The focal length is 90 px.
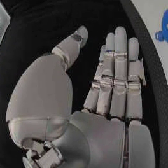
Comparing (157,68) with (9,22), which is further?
(9,22)

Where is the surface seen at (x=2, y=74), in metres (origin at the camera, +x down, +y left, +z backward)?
(-0.046, 1.040, -0.812)

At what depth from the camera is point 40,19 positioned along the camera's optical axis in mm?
841

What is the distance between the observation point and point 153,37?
18.6cm

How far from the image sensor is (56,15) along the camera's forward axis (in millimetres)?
798

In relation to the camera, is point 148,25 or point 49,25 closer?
point 148,25

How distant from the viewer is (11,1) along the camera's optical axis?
80.3 cm

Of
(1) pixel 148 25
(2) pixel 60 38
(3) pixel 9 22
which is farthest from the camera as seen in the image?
(3) pixel 9 22

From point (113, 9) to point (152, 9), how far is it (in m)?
0.69

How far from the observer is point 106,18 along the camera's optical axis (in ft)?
2.22

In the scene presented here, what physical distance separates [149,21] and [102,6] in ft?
2.36

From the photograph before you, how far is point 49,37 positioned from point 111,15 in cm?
61.3

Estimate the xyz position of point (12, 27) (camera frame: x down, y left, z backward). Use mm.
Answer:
(-671, 1161, -972)

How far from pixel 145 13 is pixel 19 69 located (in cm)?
103.8

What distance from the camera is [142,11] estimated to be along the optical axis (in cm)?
19.5

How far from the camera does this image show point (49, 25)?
0.79 meters

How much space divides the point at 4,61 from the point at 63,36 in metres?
0.90

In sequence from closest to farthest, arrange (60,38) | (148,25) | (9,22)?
(148,25) < (60,38) < (9,22)

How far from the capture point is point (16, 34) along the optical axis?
90.1 centimetres

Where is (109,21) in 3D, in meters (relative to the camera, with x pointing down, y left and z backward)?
(-0.427, -0.233, -0.654)

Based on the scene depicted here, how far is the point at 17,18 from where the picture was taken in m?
1.00

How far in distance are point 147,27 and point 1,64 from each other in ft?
4.93
